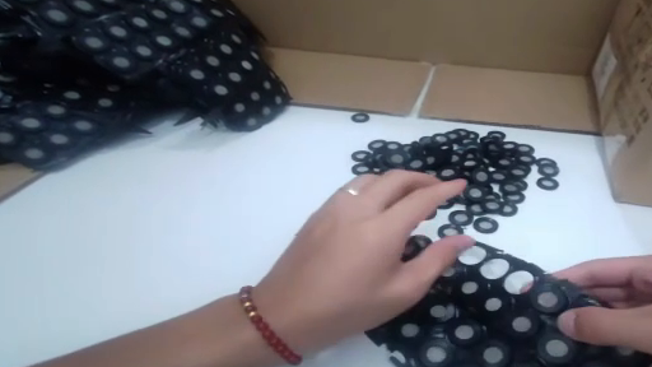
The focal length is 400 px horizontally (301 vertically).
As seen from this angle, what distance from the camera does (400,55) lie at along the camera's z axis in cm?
52.8

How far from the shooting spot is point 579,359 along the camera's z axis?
0.543 ft

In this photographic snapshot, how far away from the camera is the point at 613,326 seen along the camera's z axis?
0.145 meters

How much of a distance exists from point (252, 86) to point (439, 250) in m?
0.291

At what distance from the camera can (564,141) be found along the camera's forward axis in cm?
35.7

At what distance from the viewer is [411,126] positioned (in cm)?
40.4

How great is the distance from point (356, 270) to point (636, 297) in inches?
5.96

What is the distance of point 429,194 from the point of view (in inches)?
8.43

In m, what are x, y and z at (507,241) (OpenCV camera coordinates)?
(0.128, 0.055, 0.265)

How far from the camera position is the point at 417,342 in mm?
215

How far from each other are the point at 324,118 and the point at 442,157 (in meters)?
0.154

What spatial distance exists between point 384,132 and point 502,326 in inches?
10.55

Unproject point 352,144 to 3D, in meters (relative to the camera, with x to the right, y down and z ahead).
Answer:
(0.027, -0.049, 0.389)

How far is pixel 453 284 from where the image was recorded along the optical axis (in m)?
0.239

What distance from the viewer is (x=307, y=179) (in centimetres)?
35.0

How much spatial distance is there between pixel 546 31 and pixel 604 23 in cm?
7.1

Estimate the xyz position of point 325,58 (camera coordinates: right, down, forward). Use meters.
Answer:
(0.003, -0.214, 0.552)
